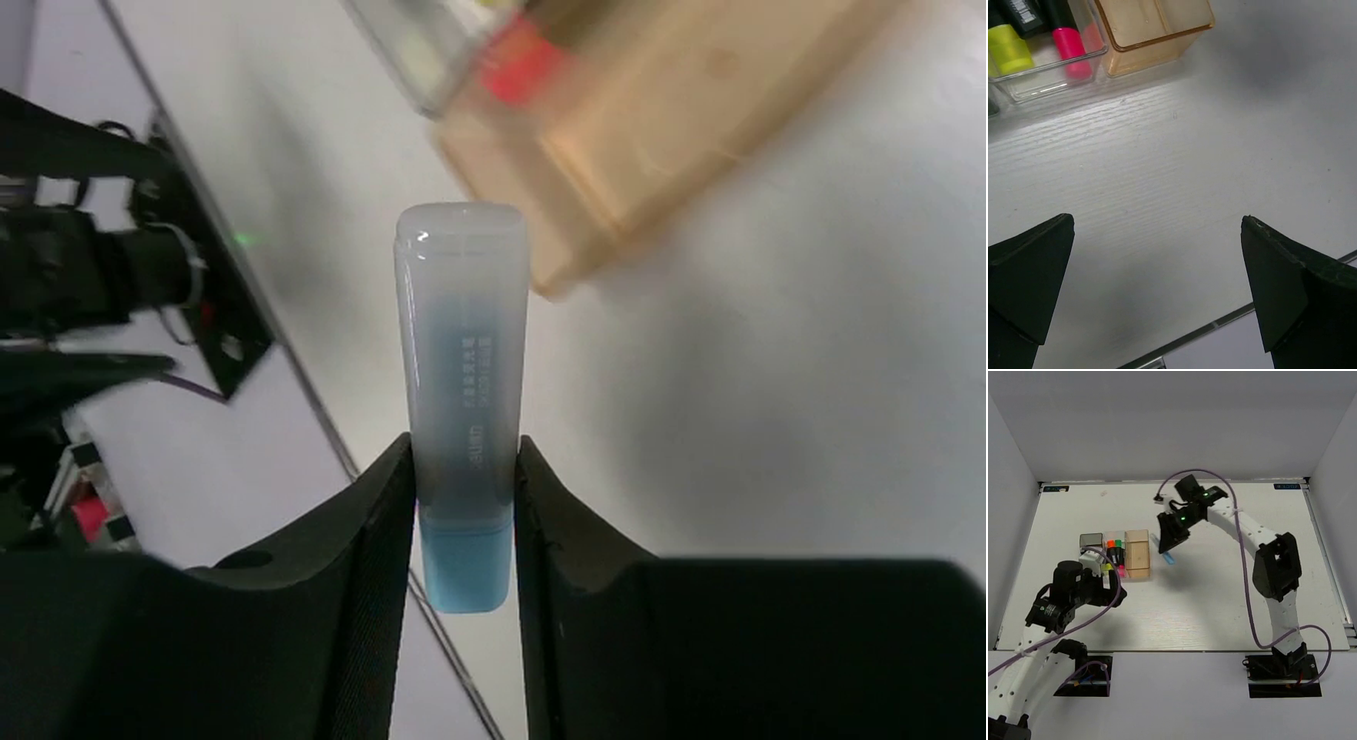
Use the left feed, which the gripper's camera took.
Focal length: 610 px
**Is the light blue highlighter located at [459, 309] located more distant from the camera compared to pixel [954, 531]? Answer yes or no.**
No

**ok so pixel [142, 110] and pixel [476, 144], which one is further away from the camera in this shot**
Pixel [142, 110]

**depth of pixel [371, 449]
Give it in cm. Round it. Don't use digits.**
Forty-one centimetres

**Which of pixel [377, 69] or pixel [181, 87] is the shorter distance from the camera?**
Pixel [377, 69]

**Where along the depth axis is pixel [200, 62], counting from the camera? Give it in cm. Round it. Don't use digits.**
Forty-one centimetres

